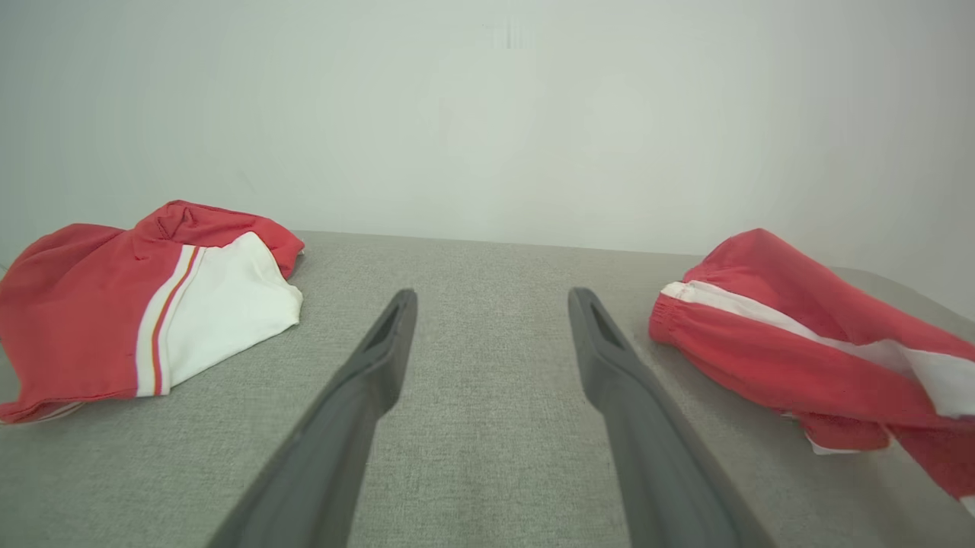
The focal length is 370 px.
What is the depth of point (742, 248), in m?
0.29
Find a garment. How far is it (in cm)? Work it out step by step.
Pixel: (799, 336)
Edges: (803, 429), (875, 298)
Size in the image = √((875 − 803)² + (429 − 298)²) = 149 px
Actual size ≈ 9.4 cm
Distance from the camera = focal length × actual size ÷ size in the image = 370 × 9.4 ÷ 149 = 23.3 cm
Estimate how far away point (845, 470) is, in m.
0.22
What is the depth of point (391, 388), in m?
0.09
